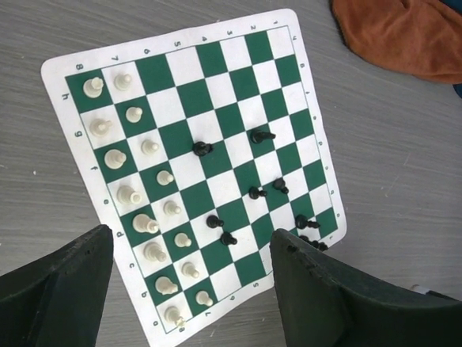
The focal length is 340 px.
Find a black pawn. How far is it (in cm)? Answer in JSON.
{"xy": [213, 222], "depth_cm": 40.4}
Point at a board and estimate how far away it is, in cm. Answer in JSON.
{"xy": [220, 87], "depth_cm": 40.7}
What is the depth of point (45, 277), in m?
0.087
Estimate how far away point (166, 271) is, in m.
0.389
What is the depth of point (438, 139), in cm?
62.0
